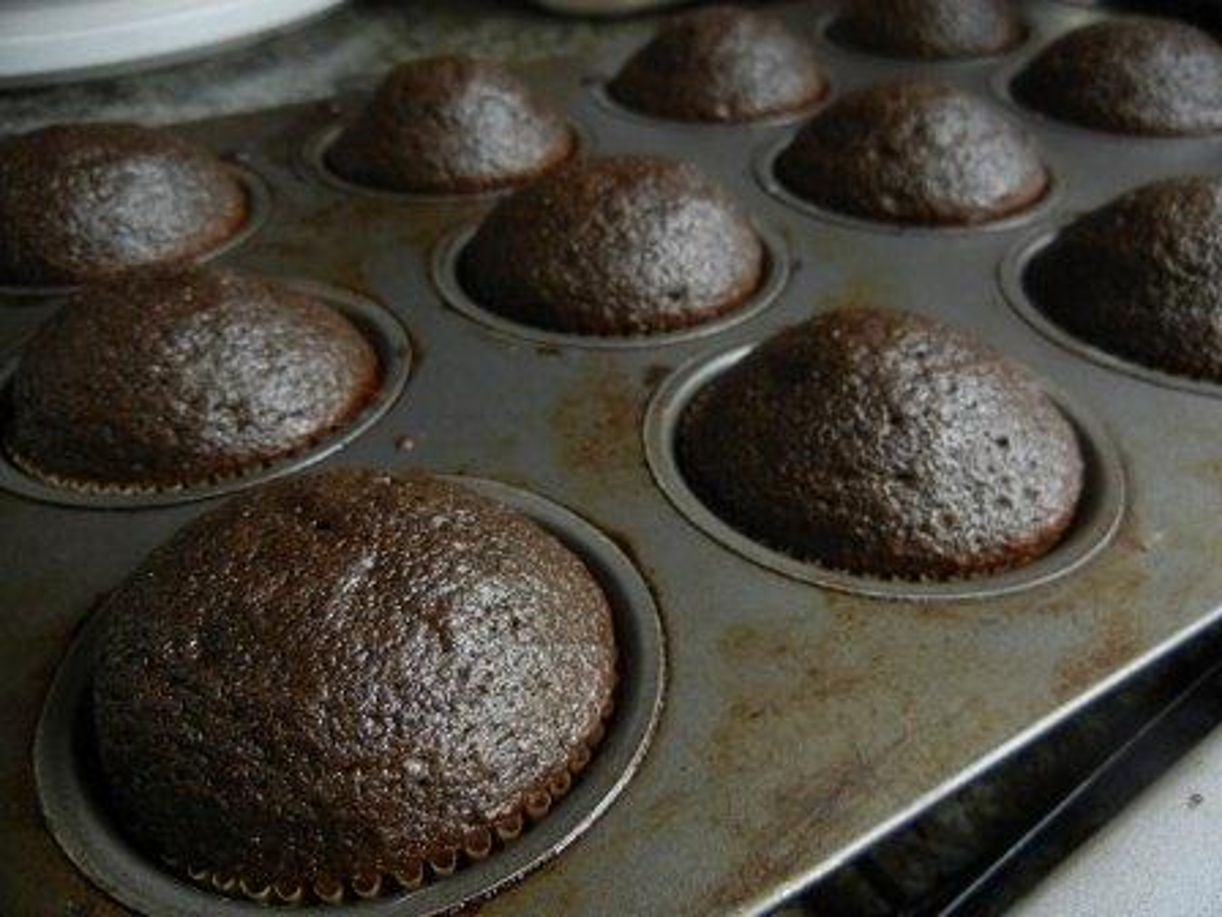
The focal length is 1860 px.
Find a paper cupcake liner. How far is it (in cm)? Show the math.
Pixel: (415, 866)
Edges: (203, 888), (601, 740)
Size in the image = √((601 - 203)² + (888 - 740)²) = 425 px
Physical size ≈ 5.2 cm
Distance = focal length · physical size / size in the image = 1860 · 5.2 / 425 = 22.8 cm
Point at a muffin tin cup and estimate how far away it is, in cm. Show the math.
Pixel: (994, 585)
Edges: (650, 465), (1108, 536)
Size in the image = √((1108 - 650)² + (536 - 465)²) = 463 px
Physical size ≈ 7.0 cm
Distance = focal length · physical size / size in the image = 1860 · 7.0 / 463 = 28.1 cm
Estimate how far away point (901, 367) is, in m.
0.277
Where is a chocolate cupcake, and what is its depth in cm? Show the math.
Pixel: (350, 683)
Edges: (99, 749), (606, 623)
Size in the image = √((606 - 99)² + (749 - 623)²) = 522 px
Physical size ≈ 6.4 cm
Distance = focal length · physical size / size in the image = 1860 · 6.4 / 522 = 22.8 cm
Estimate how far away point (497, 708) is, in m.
0.232
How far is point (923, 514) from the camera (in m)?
0.270
